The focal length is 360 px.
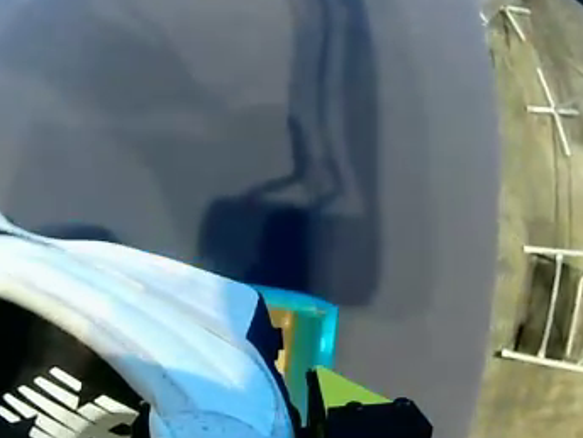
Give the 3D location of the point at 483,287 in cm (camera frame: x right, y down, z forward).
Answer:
(23.1, 8.0, 38.0)

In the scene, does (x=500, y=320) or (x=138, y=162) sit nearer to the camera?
(x=138, y=162)

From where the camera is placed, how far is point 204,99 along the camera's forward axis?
381 mm

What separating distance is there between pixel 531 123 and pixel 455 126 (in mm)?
1338

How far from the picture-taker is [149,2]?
0.399 metres

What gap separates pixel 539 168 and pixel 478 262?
130.6cm

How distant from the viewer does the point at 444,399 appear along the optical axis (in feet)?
1.156

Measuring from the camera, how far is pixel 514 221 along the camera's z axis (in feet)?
4.075

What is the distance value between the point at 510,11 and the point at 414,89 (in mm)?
1805

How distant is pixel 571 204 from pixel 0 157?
1945 mm

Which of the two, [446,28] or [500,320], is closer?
[446,28]

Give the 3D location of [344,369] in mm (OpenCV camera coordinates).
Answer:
(56, 156, 348)

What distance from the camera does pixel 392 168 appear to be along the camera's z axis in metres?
0.390

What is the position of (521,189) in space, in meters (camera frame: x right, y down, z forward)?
(0.958, -0.130, 1.273)

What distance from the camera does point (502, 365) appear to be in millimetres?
1145

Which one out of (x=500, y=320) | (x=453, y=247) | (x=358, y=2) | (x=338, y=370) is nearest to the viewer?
(x=338, y=370)

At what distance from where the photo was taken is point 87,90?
36.9 cm

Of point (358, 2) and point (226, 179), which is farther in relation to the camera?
point (358, 2)

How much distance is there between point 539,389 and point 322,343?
5.111ft

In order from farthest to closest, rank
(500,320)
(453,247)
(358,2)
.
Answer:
(500,320), (358,2), (453,247)

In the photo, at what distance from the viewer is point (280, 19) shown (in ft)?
1.348

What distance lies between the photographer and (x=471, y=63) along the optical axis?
436 mm

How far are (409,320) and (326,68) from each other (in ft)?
0.998
